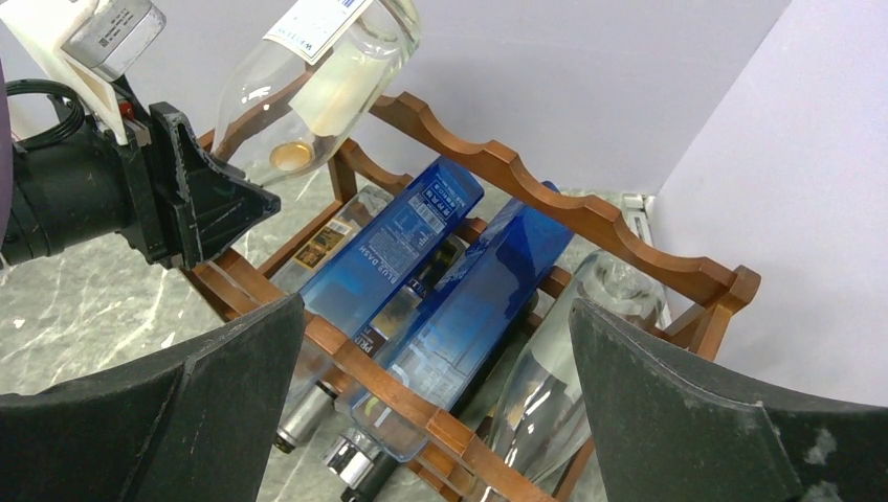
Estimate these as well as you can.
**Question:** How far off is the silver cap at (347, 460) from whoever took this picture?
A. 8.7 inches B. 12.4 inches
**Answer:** B.

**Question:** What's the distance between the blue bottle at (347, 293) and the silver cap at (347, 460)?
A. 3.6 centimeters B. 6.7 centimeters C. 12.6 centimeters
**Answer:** C.

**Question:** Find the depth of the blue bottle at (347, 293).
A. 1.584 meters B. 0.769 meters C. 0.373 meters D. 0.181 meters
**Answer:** C.

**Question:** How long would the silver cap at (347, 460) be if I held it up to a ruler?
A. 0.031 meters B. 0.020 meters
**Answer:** A.

